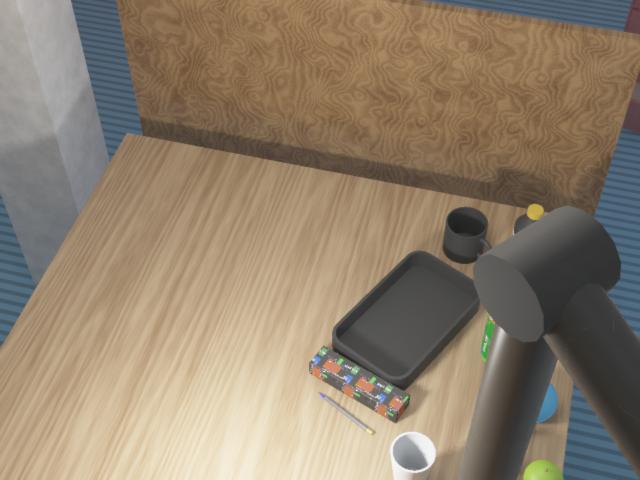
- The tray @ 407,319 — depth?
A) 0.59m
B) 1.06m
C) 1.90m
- C
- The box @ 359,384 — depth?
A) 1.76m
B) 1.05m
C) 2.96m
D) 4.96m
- A
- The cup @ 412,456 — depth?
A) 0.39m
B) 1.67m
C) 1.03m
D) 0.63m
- B
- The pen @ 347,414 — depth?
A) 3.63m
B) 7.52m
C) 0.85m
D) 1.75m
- D
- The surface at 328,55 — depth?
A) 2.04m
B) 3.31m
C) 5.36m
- A
